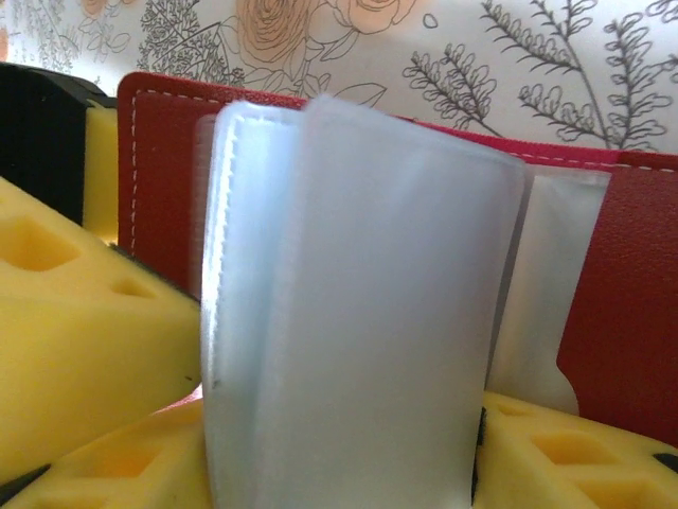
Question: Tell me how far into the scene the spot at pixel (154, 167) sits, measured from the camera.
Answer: ~9.0 cm

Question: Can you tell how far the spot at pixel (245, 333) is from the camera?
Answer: ~6.0 cm

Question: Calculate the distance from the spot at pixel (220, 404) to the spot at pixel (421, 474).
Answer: ~3.7 cm

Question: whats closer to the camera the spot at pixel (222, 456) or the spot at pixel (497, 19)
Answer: the spot at pixel (222, 456)

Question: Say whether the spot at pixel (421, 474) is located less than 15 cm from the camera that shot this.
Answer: yes

